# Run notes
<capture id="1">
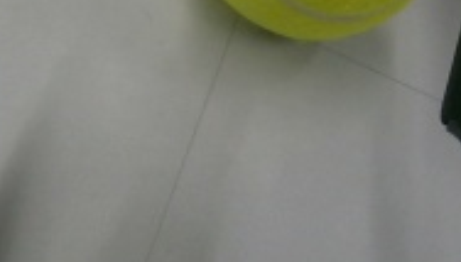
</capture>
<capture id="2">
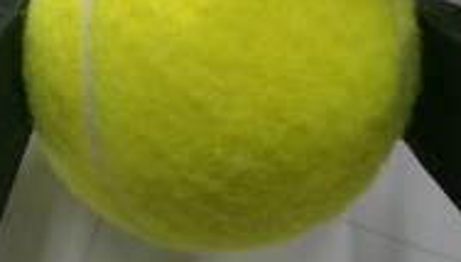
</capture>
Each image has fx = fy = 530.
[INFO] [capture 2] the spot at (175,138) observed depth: 6.6 cm
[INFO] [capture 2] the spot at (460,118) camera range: 8.2 cm
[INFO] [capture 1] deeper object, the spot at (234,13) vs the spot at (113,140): the spot at (234,13)
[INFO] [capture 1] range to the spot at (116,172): 13.1 cm
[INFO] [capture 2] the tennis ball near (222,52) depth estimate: 6.4 cm
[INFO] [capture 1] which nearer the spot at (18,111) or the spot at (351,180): the spot at (18,111)
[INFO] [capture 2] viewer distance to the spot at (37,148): 11.4 cm
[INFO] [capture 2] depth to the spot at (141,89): 6.5 cm
